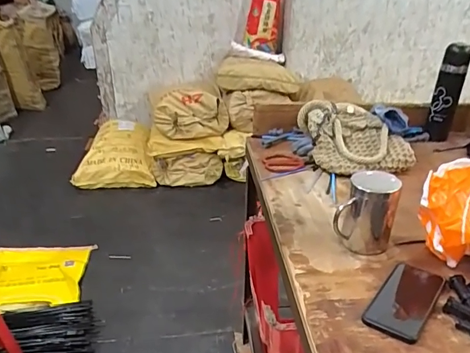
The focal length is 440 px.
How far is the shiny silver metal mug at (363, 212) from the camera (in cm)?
72.3
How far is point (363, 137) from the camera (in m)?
0.957
